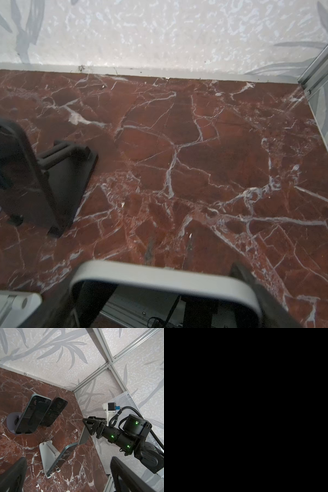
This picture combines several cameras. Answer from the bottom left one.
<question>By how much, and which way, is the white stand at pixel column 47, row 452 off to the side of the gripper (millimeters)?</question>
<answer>86 millimeters to the left</answer>
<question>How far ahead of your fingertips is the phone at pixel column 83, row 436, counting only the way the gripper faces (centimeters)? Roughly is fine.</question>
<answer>29 centimeters</answer>
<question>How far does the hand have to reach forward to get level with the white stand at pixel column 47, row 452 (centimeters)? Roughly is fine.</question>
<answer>21 centimeters</answer>
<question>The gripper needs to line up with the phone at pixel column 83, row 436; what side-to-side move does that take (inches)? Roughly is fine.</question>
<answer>3 inches to the right</answer>
